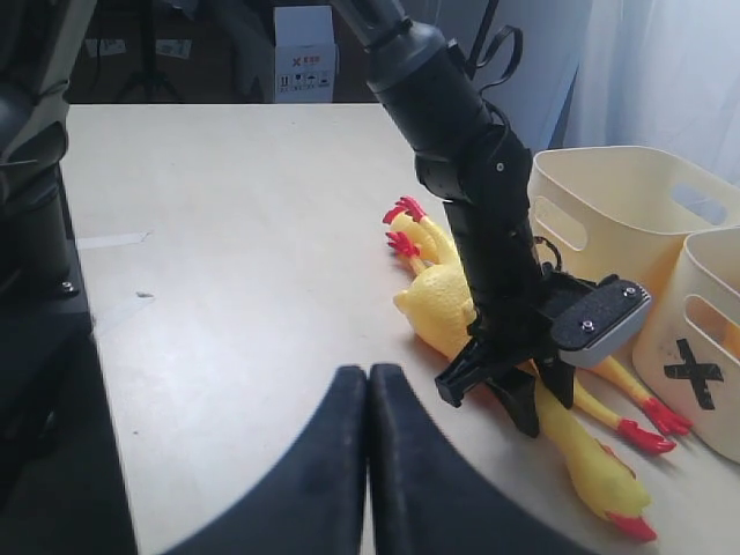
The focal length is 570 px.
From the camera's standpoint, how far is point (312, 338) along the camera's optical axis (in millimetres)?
541

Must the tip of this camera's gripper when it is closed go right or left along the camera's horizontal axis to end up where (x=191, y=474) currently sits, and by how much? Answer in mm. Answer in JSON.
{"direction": "left", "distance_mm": 125}

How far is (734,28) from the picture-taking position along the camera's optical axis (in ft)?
2.670

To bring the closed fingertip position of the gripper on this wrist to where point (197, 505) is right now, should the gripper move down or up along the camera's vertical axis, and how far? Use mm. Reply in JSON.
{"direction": "down", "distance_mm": 139}

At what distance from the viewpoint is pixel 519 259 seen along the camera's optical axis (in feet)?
1.291

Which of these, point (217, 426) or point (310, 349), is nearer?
point (217, 426)

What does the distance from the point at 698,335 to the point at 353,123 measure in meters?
0.670

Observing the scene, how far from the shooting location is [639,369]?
1.886ft

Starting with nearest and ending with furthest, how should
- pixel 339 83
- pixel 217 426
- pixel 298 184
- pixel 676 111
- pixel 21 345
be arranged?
pixel 217 426 < pixel 21 345 < pixel 298 184 < pixel 676 111 < pixel 339 83

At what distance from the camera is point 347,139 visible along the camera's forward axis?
37.20 inches

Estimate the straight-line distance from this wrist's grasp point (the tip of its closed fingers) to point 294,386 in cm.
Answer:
38.4

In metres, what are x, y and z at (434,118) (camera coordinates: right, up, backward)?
(0.041, 0.084, -0.357)

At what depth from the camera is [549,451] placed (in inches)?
18.88

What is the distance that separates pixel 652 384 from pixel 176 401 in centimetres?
44.2

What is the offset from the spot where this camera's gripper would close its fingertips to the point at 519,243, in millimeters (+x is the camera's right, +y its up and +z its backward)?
(104, 39, -270)

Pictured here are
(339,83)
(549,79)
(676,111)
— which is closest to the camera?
(676,111)

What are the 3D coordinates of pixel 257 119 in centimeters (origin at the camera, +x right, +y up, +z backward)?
(-18.5, 22.2, -94.8)

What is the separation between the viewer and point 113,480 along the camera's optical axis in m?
0.399

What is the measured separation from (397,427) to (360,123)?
96.4 centimetres

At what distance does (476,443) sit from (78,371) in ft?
1.096

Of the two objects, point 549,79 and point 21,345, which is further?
point 549,79

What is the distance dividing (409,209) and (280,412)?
0.273 m

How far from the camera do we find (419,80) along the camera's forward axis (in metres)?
0.347

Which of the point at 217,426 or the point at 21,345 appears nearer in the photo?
the point at 217,426

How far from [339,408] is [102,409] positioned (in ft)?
1.355

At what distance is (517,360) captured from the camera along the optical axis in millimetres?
416

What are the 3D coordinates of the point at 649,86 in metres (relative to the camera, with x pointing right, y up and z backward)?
(0.480, 0.286, -0.984)
